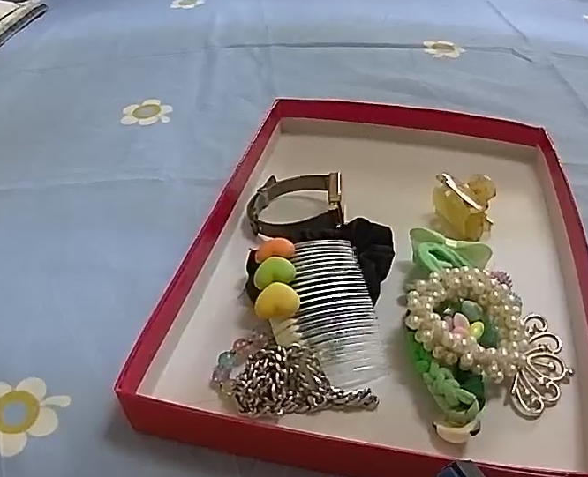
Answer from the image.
Between pixel (x=400, y=305) and pixel (x=179, y=107), which is nearer the lens? Answer in JSON.
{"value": "pixel (x=400, y=305)"}

Between pixel (x=210, y=14) and pixel (x=345, y=190), which is nearer the lens? Answer in JSON.
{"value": "pixel (x=345, y=190)"}

Between pixel (x=463, y=251) and pixel (x=31, y=399), which is nearer the lens? Answer in JSON.
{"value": "pixel (x=31, y=399)"}

Give me the range from the camera to pixel (x=33, y=424). [centimetres] Answer in JSON.
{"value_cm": 22.0}

Please determine how far apart pixel (x=463, y=251) and pixel (x=210, y=14) are. [centimetres] Answer in JSON.
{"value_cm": 50.1}

How far is pixel (x=400, y=305) from pixel (x=345, y=190)? [centimetres] Answer in JSON.
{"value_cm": 10.8}

